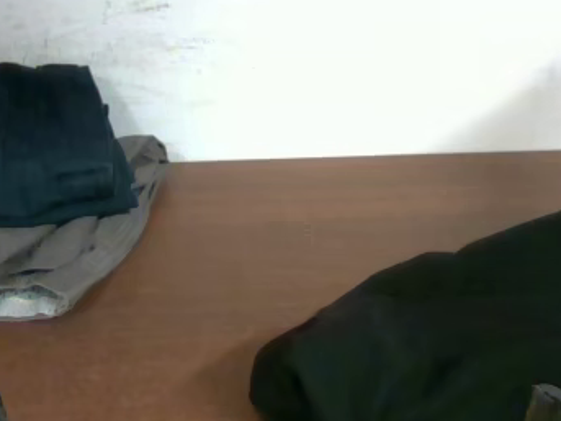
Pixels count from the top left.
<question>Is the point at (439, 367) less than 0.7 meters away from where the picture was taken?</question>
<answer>Yes</answer>
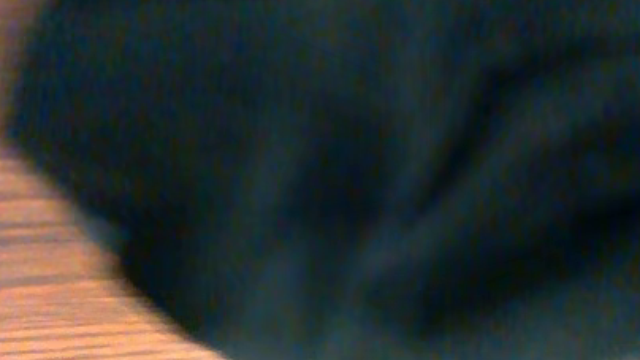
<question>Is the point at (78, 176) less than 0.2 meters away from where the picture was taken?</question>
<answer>Yes</answer>
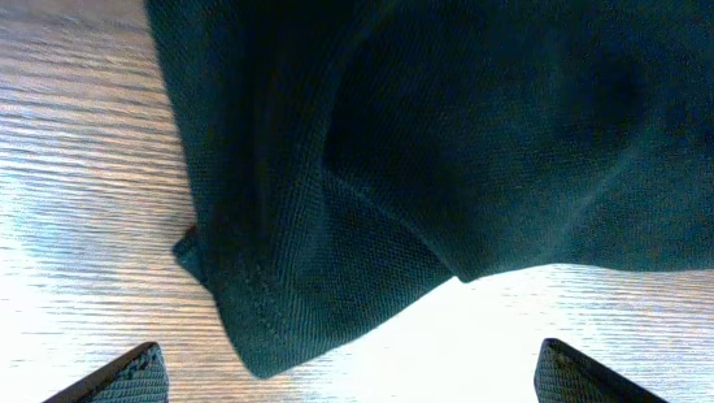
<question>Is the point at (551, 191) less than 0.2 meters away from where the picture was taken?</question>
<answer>Yes</answer>
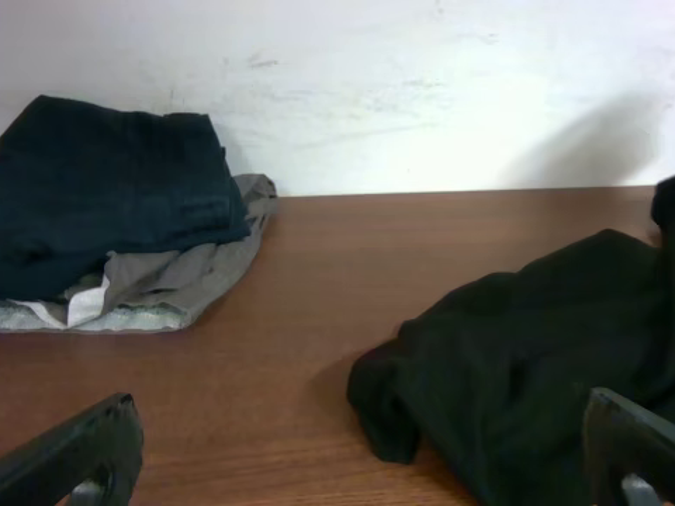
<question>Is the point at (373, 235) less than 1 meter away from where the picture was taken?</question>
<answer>Yes</answer>
